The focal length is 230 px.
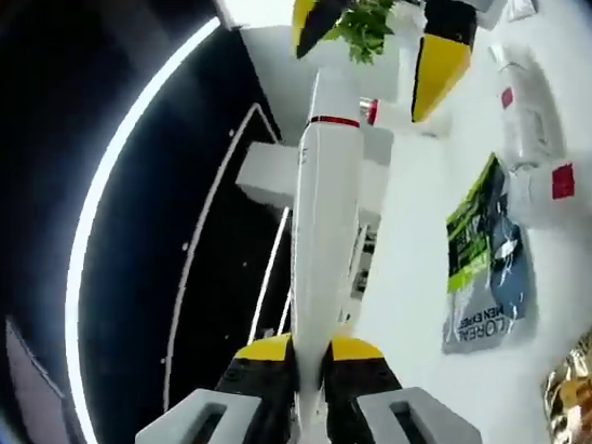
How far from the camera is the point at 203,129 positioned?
2425 mm

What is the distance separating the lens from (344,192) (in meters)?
0.087

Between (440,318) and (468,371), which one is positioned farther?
(440,318)

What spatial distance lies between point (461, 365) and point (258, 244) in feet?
14.093

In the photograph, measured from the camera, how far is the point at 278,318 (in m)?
5.437

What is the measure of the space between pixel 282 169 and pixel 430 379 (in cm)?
301.5

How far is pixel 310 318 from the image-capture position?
8.6cm

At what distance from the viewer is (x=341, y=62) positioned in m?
2.130

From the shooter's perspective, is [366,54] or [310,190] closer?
[310,190]

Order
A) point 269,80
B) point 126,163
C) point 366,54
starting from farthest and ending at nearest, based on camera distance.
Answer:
1. point 269,80
2. point 126,163
3. point 366,54

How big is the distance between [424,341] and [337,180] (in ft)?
0.790

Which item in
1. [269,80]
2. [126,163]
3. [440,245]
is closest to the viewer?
[440,245]

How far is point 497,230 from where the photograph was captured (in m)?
0.125

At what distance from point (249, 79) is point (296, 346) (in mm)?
3522

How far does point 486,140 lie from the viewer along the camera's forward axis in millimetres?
159

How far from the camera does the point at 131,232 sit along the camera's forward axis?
6.150 ft

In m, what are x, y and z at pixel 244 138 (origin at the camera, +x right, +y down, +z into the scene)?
(-0.766, -1.240, 3.194)

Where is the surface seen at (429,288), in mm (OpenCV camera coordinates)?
(173, 85, 251)

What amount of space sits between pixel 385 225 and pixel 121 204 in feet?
7.199

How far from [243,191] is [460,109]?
338.9cm

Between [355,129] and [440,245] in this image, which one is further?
[440,245]

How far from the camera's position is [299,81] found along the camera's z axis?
8.752 ft

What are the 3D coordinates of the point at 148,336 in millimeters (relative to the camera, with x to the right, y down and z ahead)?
(-1868, 1406, 2162)
